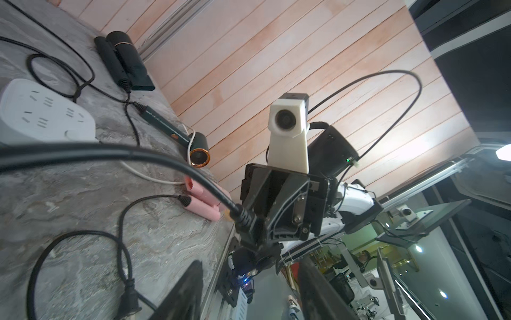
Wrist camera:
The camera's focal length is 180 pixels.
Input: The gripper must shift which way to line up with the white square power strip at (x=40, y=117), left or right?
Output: Measured against the claw, the white square power strip at (x=40, y=117) lies left.
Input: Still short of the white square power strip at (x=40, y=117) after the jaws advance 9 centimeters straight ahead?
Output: yes
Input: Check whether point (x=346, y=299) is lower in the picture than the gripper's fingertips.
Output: Yes.
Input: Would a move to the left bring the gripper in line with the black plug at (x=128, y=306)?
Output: yes
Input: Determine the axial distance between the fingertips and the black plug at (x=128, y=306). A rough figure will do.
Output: The gripper's remaining advance to be level with the black plug at (x=128, y=306) is 0.06 meters.
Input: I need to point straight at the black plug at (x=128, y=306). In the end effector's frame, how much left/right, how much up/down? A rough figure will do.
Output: The sideways and vertical offset from the gripper's axis to the black plug at (x=128, y=306) is 0.15 meters left and 0.16 meters down.
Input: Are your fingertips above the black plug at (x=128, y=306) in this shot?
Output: Yes.
